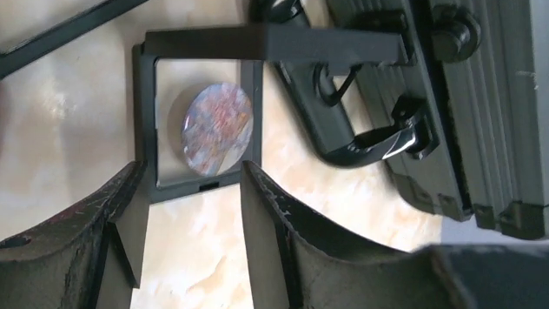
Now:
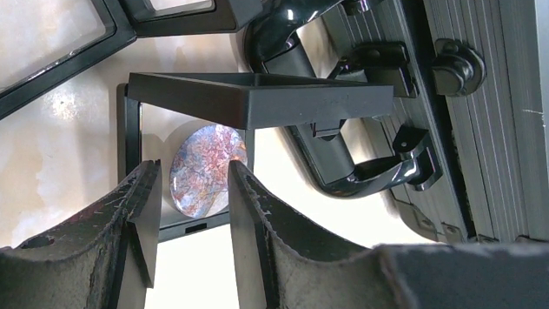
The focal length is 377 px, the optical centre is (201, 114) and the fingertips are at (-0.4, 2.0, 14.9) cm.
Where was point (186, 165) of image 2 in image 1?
[196, 122]
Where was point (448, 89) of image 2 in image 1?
[446, 54]
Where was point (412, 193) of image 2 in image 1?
[409, 163]
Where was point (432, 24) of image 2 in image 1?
out of view
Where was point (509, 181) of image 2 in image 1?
[503, 146]
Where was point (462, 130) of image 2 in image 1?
[458, 97]
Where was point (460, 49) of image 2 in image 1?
[458, 14]
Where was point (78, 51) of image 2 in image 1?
[96, 6]
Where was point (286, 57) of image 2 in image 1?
[290, 23]
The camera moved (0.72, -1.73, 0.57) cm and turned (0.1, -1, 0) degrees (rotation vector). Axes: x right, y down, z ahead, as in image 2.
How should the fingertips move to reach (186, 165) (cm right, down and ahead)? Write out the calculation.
Same point in image 1: (196, 122)
Lens distortion: small
Corrected for the turn = (196, 122) rotated by (-0.1, 1, 0) degrees = (203, 123)
Parallax in y = 123 − 165 = -42 px
Pixels from centre = 123 − 114 = 9 px
Depth = (focal length × move down − pixels from centre × move ahead) ÷ parallax = (377 × (-1.73) − 9 × 0.57) ÷ (-42) = (-652.21 − 5.13) ÷ (-42) = -657.34 ÷ (-42) = 15.7 cm
Right of the camera = (x − centre x) × depth ÷ focal length = (186 − 201) × 15.7 ÷ 377 = -0.6 cm
Down from the camera = (y − centre y) × depth ÷ focal length = (165 − 114) × 15.7 ÷ 377 = 2.1 cm
Offset = (right, down, depth) − fingertips = (-0.6, 2.1, 15.7) − (-0.4, 2.0, 14.9) = (-0.2, 0.1, 0.8) cm
Would closing now pinch that exact spot? yes
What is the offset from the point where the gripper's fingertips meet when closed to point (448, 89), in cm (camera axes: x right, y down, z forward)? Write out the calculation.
Same point in image 1: (446, 54)
Lens distortion: small
Corrected for the turn = (446, 54) rotated by (-0.1, 1, 0) degrees = (455, 54)
Parallax in y = 54 − 89 = -35 px
Pixels from centre = 54 − 114 = -60 px
Depth = (focal length × move down − pixels from centre × move ahead) ÷ parallax = (377 × (-1.73) − (-60) × 0.57) ÷ (-35) = (-652.21 − (-34.2)) ÷ (-35) = -618.01 ÷ (-35) = 17.7 cm
Right of the camera = (x − centre x) × depth ÷ focal length = (448 − 201) × 17.7 ÷ 377 = 11.6 cm
Down from the camera = (y − centre y) × depth ÷ focal length = (89 − 114) × 17.7 ÷ 377 = -1.2 cm
Offset = (right, down, depth) − fingertips = (11.6, -1.2, 17.7) − (-0.4, 2.0, 14.9) = (12.0, -3.2, 2.8) cm
Would closing now pinch that exact spot? no
